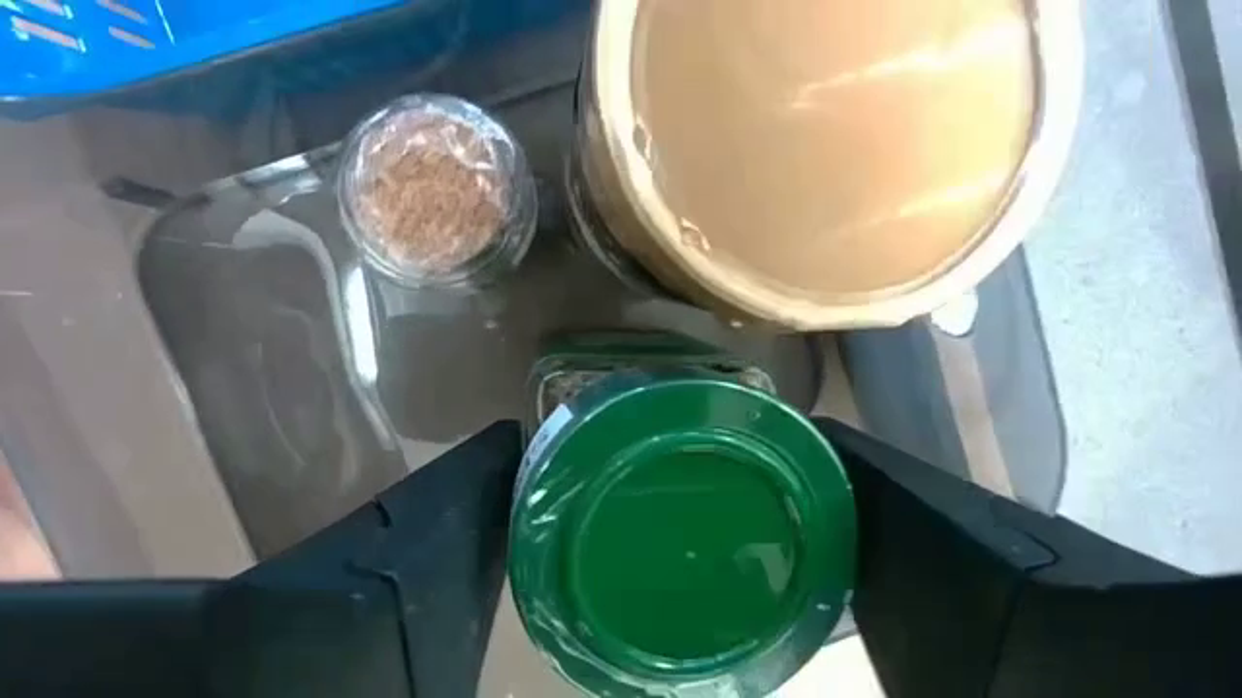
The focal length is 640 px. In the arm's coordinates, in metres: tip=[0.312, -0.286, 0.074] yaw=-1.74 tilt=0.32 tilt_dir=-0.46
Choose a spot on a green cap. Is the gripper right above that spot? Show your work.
Green cap: at (684, 508)
Where the gripper would land: (680, 453)
Offset right in the picture ≈ -0.006 m
Offset up in the picture ≈ 0.001 m
Picture right, in the arm's axes = (cos(yaw), sin(yaw)) = (cos(-1.74), sin(-1.74)) = (-0.168, -0.986)
Picture up, in the arm's axes = (-sin(yaw), cos(yaw)) = (0.986, -0.168)
Move = offset right × picture right + offset up × picture up = -0.006 × (-0.168, -0.986) + 0.001 × (0.986, -0.168) = (0.002, 0.006) m
Goal = tip + move = (0.312, -0.286) + (0.002, 0.006) = (0.314, -0.280) m
Distance to move = √(0.002² + 0.006²) = 0.006 m
Lined up (within 0.02 m)? 0.006 < 0.02, so yes
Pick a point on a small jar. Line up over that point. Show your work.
Small jar: at (435, 183)
Where the gripper would land: (680, 453)
Offset right in the picture ≈ -0.044 m
Offset up in the picture ≈ 0.048 m
Picture right, in the arm's axes = (cos(yaw), sin(yaw)) = (cos(-1.74), sin(-1.74)) = (-0.168, -0.986)
Picture up, in the arm's axes = (-sin(yaw), cos(yaw)) = (0.986, -0.168)
Move = offset right × picture right + offset up × picture up = -0.044 × (-0.168, -0.986) + 0.048 × (0.986, -0.168) = (0.055, 0.035) m
Goal = tip + move = (0.312, -0.286) + (0.055, 0.035) = (0.367, -0.251) m
Distance to move = √(0.055² + 0.035²) = 0.065 m
Lined up already (within 0.02 m)? 0.065 ≥ 0.02, so no
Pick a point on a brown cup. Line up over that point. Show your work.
Brown cup: at (825, 144)
Where the gripper would land: (680, 453)
Offset right in the picture ≈ 0.010 m
Offset up in the picture ≈ 0.044 m
Picture right, in the arm's axes = (cos(yaw), sin(yaw)) = (cos(-1.74), sin(-1.74)) = (-0.168, -0.986)
Picture up, in the arm's axes = (-sin(yaw), cos(yaw)) = (0.986, -0.168)
Move = offset right × picture right + offset up × picture up = 0.010 × (-0.168, -0.986) + 0.044 × (0.986, -0.168) = (0.042, -0.017) m
Goal = tip + move = (0.312, -0.286) + (0.042, -0.017) = (0.354, -0.303) m
Distance to move = √(0.042² + (-0.017)²) = 0.045 m
Lined up already (within 0.02 m)? 0.045 ≥ 0.02, so no
